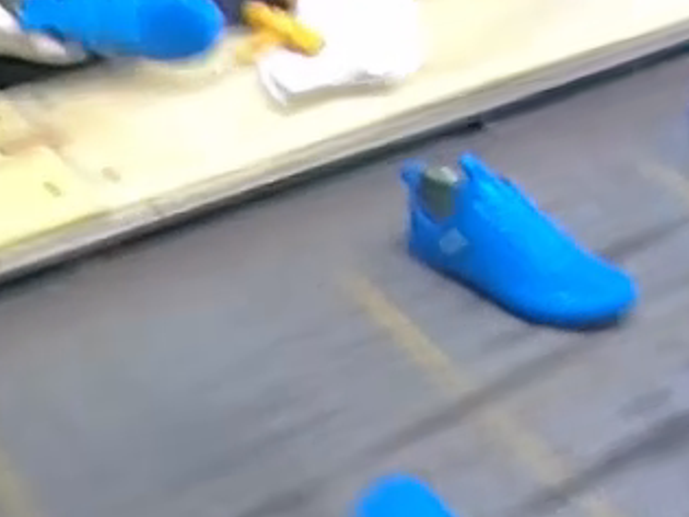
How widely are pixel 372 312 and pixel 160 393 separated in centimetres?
19.9

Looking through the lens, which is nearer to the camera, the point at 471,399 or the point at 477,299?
the point at 471,399

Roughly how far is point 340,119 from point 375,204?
11.7 centimetres

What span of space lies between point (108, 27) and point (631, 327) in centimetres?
64.7

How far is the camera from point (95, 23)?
1385 mm

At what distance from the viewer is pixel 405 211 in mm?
1259

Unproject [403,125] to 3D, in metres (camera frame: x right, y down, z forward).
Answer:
(0.063, -0.139, 1.370)

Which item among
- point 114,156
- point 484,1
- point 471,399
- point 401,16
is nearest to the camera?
point 471,399

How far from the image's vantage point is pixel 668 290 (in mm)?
1111

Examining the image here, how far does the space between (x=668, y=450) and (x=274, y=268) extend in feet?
1.34

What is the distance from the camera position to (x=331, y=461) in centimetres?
102.6

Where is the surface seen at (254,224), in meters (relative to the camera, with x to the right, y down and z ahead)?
(-0.086, -0.032, 1.263)

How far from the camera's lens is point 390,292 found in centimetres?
117.3

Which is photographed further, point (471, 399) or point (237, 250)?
point (237, 250)

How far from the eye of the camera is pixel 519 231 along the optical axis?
1137 millimetres

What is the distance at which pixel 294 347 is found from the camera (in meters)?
1.13

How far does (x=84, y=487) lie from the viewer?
1.04 metres

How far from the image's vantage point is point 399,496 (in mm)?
890

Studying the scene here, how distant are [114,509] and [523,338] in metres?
0.37

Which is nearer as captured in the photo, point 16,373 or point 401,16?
point 16,373

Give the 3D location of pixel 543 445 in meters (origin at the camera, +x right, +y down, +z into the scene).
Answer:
(0.153, 0.143, 0.970)

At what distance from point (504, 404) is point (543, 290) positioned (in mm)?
133

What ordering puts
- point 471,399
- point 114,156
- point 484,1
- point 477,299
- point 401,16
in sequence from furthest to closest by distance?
1. point 484,1
2. point 401,16
3. point 114,156
4. point 477,299
5. point 471,399
